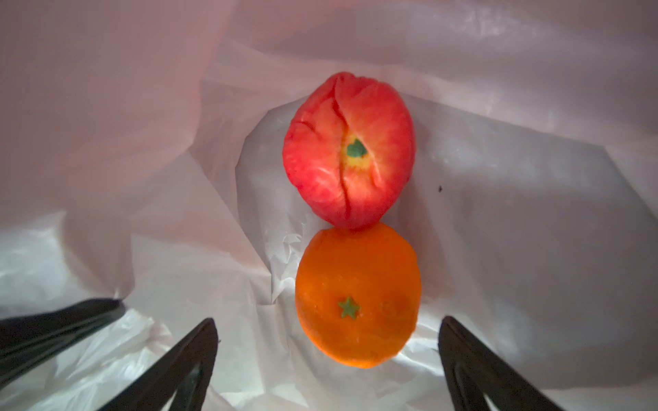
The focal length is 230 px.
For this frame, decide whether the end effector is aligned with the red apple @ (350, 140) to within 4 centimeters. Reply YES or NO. NO
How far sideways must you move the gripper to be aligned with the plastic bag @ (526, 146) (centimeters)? Right by 12 centimeters
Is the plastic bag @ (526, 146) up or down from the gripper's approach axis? Up
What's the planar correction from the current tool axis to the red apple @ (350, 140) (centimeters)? Right by 1 centimeter and up by 6 centimeters
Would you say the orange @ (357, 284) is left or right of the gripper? Right
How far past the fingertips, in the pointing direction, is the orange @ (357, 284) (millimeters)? 19 millimeters
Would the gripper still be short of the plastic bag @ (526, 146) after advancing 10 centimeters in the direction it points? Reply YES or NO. NO
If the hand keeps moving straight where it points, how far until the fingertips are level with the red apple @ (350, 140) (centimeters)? 4 centimeters
